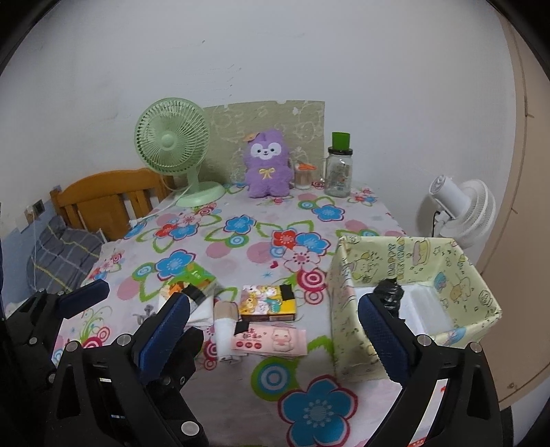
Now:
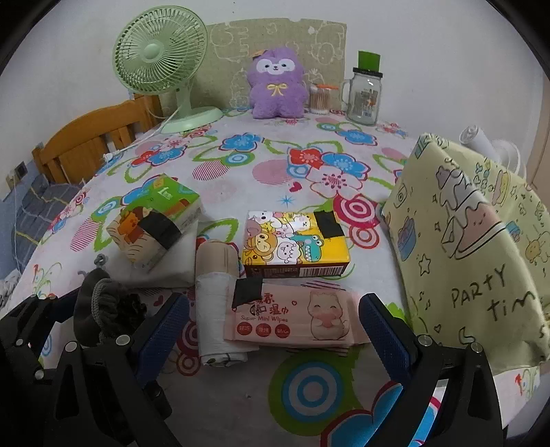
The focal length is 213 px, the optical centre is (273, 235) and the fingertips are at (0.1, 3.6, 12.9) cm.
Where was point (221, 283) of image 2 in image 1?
[228, 323]
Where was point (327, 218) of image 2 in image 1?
[286, 288]
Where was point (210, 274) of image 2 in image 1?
[222, 319]
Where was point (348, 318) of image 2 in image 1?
[294, 342]
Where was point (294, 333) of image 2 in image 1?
[263, 347]
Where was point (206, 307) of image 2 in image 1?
[220, 335]
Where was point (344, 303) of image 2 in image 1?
[292, 334]
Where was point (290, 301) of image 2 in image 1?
[263, 332]
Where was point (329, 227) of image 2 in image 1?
[287, 294]
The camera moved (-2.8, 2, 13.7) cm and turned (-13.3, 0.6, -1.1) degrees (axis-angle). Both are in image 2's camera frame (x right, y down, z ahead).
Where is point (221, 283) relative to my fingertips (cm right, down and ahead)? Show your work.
In image 1: (228, 323)
Lens distortion: too large to triangulate
Depth by eye: about 13.6 cm
Right of the camera: about -3.5 cm
Down from the camera: about 3.2 cm
Offset = (right, down, depth) - fingertips = (-3.5, 3.2, 13.6) - (0.1, 3.6, 12.9) = (-3.6, -0.4, 0.7) cm
Would the fingertips close on that exact spot? maybe
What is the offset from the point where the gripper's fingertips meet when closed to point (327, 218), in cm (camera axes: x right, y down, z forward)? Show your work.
In image 1: (286, 288)
Lens distortion: small
Without the rotation = (286, 288) rotated by (13.3, -0.6, 1.1) degrees = (283, 238)
Parallax in x = 283 - 327 = -44 px
Pixels from centre = 283 - 273 = 10 px
Depth = (focal length * move right - pixels from centre * move ahead) / parallax = (213 * (-2.8) - 10 * 13.7) / (-44) = (-596.4 - 137) / (-44) = -733.4 / (-44) = 16.7 cm
Right of the camera = (x - centre x) * depth / focal length = (327 - 273) * 16.7 / 213 = 4.2 cm
Down from the camera = (y - centre y) * depth / focal length = (218 - 235) * 16.7 / 213 = -1.3 cm
Offset = (right, down, depth) - fingertips = (4.2, -1.3, 16.7) - (0.1, 3.6, 12.9) = (4.1, -4.9, 3.8) cm
Would the fingertips close on that exact spot? no
